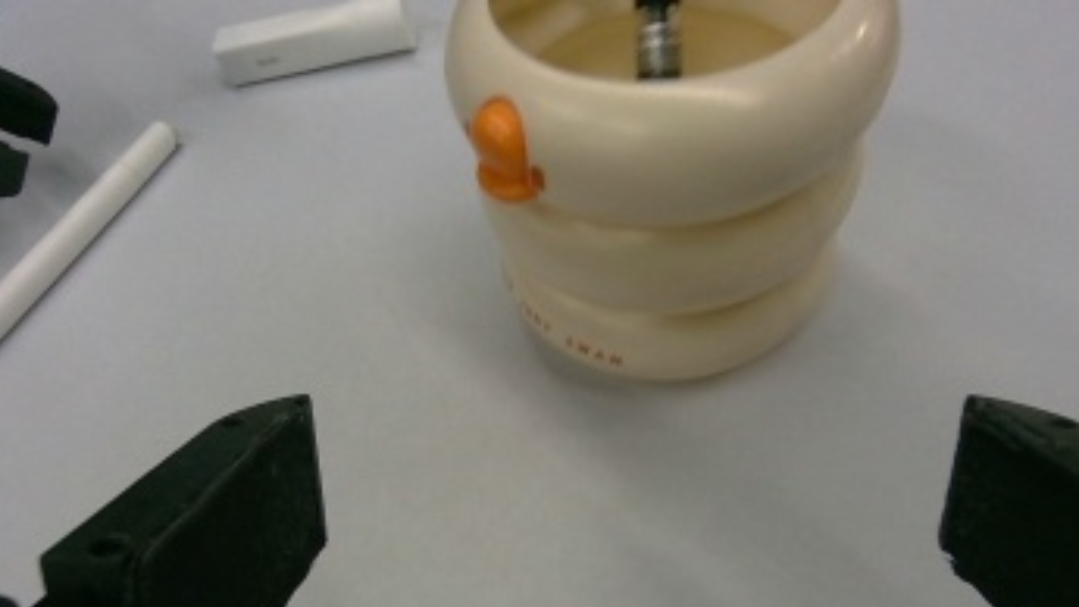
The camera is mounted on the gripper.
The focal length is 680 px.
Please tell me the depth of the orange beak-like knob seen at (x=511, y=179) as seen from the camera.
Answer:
About 144 millimetres.
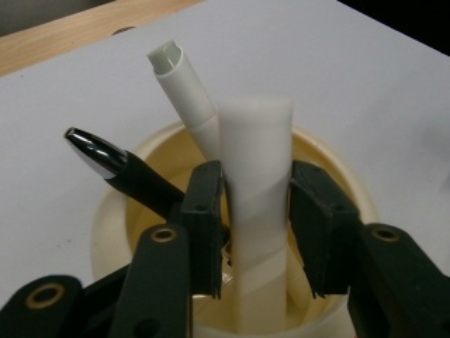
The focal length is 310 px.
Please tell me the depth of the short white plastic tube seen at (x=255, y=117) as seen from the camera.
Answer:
About 79 millimetres.
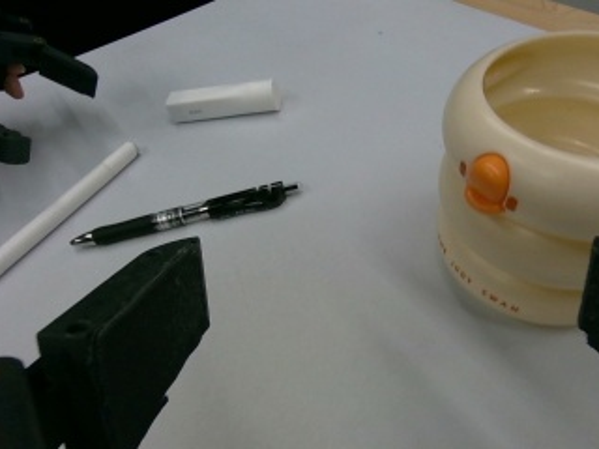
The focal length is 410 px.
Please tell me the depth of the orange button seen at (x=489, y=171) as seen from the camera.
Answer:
About 134 millimetres.
